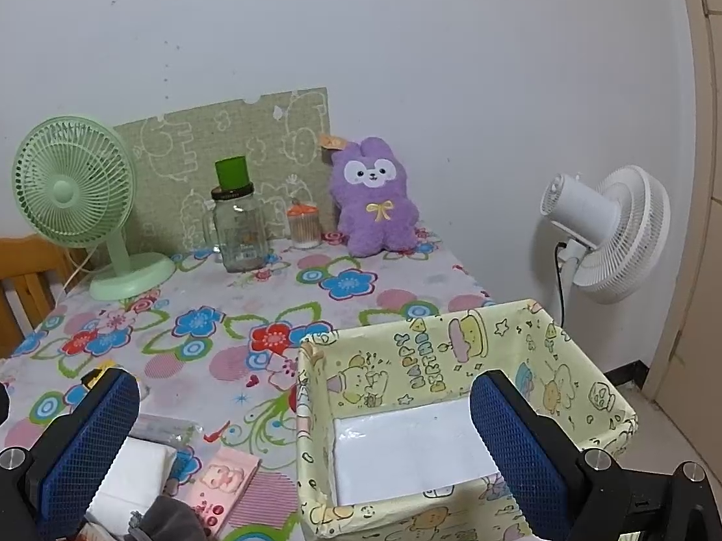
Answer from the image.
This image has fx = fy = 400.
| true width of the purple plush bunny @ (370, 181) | 118 millimeters |
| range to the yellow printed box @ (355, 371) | 298 millimeters |
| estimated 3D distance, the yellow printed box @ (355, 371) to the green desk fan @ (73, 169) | 481 millimeters |
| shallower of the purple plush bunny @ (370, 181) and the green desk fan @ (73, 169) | the green desk fan |
